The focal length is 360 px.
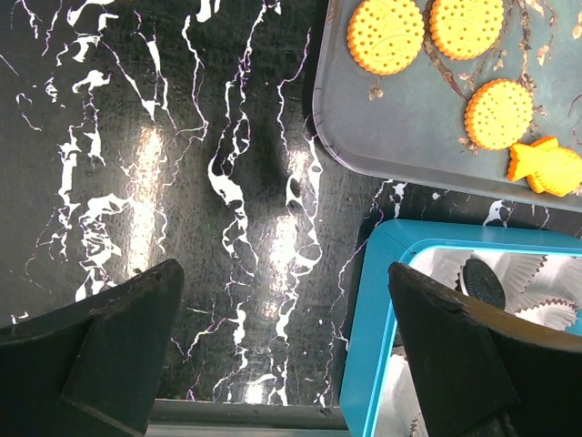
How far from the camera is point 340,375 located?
0.982 ft

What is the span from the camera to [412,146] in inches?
9.94

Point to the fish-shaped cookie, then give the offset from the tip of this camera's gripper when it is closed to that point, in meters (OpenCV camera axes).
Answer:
(546, 167), offset (0.189, -0.060, 0.109)

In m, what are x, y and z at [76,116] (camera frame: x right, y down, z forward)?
(-0.133, -0.065, 0.217)

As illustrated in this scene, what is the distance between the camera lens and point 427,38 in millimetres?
232

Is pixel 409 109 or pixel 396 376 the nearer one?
pixel 409 109

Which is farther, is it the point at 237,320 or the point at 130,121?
the point at 237,320

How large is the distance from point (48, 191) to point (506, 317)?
25.5 cm

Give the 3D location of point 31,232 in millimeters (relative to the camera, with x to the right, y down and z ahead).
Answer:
(-171, 7, 230)

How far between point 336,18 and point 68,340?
22.2cm

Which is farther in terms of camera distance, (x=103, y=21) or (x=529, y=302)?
(x=529, y=302)

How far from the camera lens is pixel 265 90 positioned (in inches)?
9.10

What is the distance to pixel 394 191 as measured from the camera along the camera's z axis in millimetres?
264

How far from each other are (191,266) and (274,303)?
68 millimetres

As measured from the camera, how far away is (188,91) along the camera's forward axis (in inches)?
8.80

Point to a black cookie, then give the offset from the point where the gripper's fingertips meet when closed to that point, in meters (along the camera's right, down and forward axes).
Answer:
(479, 281), offset (0.144, 0.026, 0.118)

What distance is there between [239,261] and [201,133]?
93 millimetres

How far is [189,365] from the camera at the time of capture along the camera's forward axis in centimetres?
27.4

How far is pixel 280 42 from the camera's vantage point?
8.85 inches
